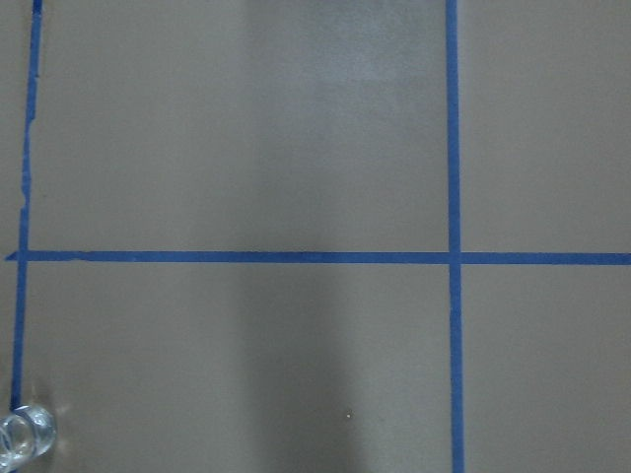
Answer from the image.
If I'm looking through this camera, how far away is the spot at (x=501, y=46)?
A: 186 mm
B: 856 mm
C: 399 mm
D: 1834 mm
C: 399 mm
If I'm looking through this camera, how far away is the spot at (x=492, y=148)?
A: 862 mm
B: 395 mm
B: 395 mm
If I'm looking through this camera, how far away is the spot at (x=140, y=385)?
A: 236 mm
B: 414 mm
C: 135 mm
B: 414 mm
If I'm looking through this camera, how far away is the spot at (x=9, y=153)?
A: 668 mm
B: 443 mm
B: 443 mm
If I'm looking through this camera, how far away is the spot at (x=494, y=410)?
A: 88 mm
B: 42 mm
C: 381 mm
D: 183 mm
C: 381 mm
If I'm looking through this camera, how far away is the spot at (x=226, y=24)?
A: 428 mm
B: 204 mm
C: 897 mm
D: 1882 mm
A: 428 mm
